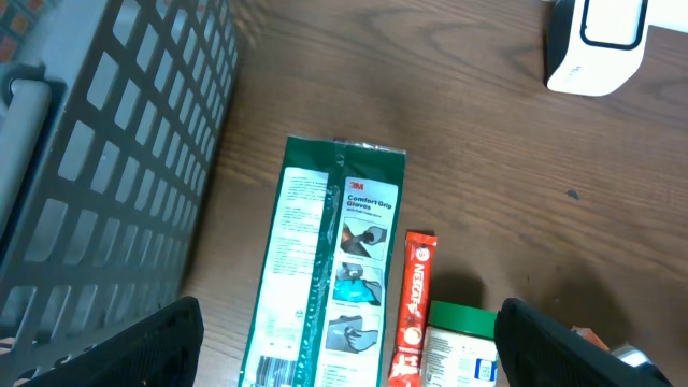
Hey, which is nearer the camera, point (556, 338) or point (540, 57)? -> Point (556, 338)
Hey, which is nearer the camera, point (114, 324) or point (645, 165)? -> Point (114, 324)
Hey, which is nearer the camera, point (278, 253) or point (450, 26)? -> Point (278, 253)
Checking: how far is point (618, 219) from my camera right now? -> 0.408 metres
how far between point (114, 324) and point (645, 165) -> 0.571 metres
